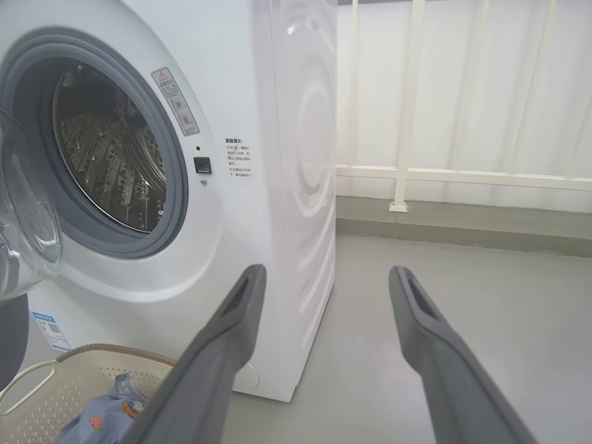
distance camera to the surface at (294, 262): 523 mm
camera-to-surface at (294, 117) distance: 476 mm
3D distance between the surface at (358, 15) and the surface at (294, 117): 942 mm
